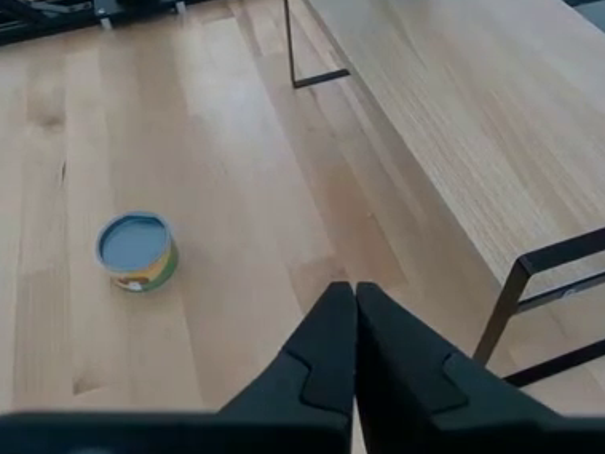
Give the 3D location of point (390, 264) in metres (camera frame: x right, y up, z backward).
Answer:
(0.077, -0.033, -0.456)

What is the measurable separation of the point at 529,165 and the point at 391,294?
167 mm

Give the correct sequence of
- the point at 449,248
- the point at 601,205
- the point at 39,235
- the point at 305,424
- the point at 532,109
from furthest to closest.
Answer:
the point at 39,235 > the point at 449,248 > the point at 532,109 > the point at 601,205 > the point at 305,424

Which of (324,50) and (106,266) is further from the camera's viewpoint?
(324,50)

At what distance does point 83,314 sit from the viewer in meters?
0.443

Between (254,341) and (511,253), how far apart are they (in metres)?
0.220

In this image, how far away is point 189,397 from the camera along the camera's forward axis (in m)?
0.393

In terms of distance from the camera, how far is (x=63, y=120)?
0.603 m

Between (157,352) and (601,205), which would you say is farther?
(157,352)

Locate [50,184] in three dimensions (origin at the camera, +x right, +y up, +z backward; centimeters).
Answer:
(-26.8, 4.5, -54.0)

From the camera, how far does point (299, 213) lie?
1.632 feet

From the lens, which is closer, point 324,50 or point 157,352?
point 157,352

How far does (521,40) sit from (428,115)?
0.120 metres

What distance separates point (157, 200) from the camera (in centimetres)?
51.8

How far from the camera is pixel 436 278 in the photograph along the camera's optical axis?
0.445 metres

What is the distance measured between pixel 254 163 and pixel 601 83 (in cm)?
32.0

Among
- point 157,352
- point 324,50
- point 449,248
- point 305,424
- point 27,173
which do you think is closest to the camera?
point 305,424

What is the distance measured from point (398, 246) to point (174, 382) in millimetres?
223

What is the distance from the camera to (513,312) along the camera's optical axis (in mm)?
265

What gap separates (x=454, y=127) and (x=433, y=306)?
0.158m

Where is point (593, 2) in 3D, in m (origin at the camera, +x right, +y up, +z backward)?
(1.347, 1.040, -2.346)

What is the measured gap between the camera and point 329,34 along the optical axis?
1.399ft

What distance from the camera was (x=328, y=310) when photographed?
0.087 metres
